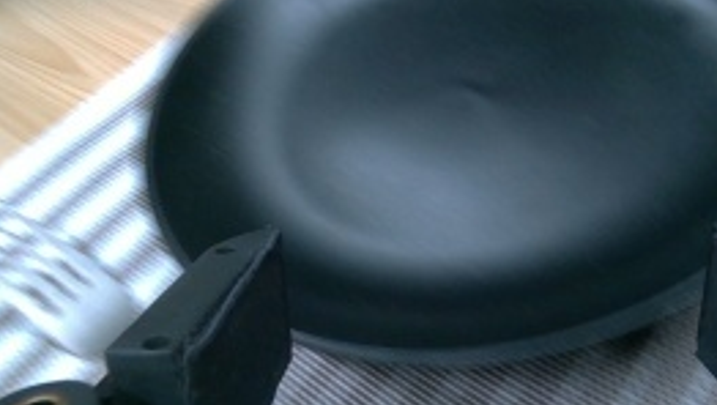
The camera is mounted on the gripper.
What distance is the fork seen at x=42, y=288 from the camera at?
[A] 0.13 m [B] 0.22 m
[B] 0.22 m
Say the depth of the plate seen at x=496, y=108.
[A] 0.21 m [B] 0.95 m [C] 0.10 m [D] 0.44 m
[A] 0.21 m
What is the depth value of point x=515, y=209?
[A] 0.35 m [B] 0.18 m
[B] 0.18 m
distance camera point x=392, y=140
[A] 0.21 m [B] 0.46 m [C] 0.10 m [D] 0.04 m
[A] 0.21 m
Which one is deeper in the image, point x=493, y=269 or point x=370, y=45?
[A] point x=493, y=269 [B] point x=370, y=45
[B] point x=370, y=45
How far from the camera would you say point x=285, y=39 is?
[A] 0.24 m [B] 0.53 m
[A] 0.24 m
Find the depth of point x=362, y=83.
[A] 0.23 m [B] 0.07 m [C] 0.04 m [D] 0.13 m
[A] 0.23 m
